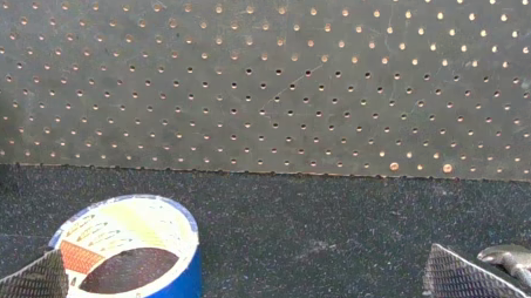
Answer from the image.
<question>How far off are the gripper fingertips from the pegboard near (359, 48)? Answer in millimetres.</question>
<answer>264 mm</answer>
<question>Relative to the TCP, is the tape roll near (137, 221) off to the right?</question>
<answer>no</answer>
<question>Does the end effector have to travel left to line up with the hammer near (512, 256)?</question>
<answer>no</answer>
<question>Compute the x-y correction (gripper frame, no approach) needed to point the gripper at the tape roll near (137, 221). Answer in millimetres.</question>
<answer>82 mm to the left and 115 mm down</answer>
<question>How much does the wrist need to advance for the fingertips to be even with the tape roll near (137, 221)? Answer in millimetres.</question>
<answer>143 mm</answer>
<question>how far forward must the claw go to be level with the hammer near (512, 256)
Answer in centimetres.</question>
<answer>13.7 cm</answer>
